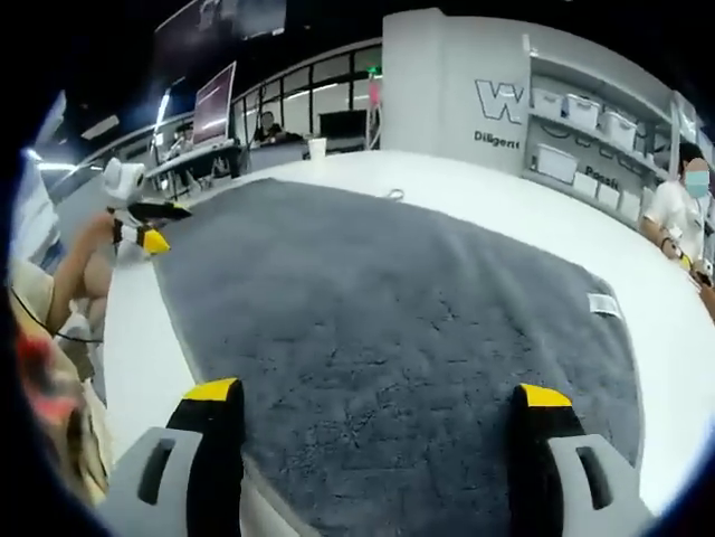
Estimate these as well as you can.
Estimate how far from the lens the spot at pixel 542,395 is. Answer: 0.077 m
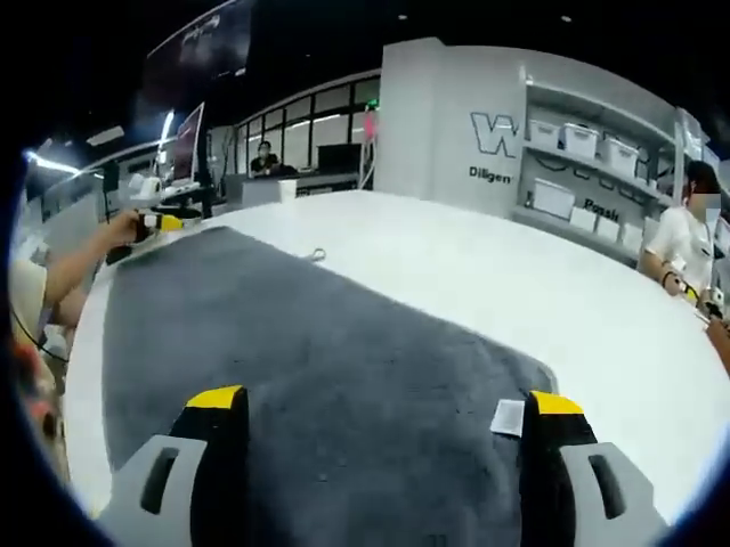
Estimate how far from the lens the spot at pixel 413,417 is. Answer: 0.142 m
